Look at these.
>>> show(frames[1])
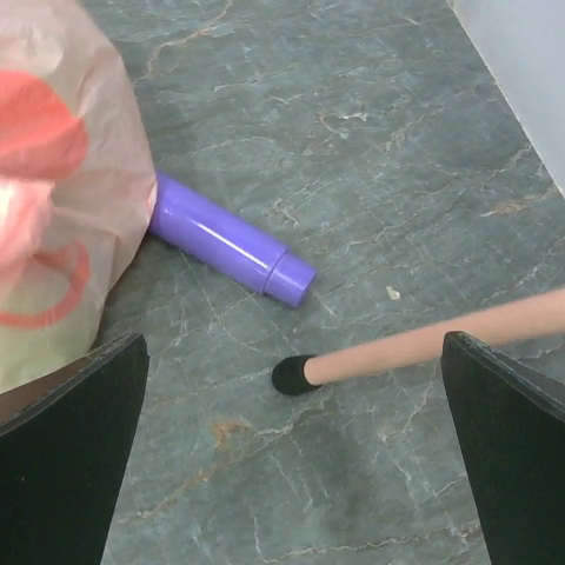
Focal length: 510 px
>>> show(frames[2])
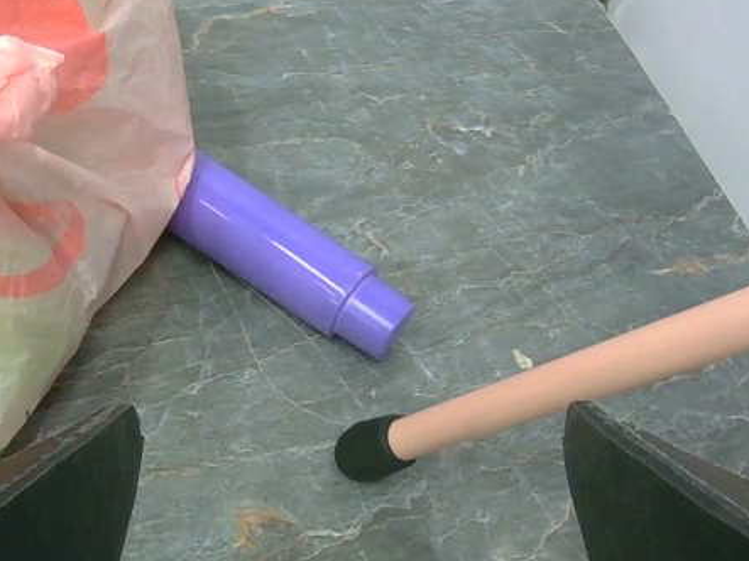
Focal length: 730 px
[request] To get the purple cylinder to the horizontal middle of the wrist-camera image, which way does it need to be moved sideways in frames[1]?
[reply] right
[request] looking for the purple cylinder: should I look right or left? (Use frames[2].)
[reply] left
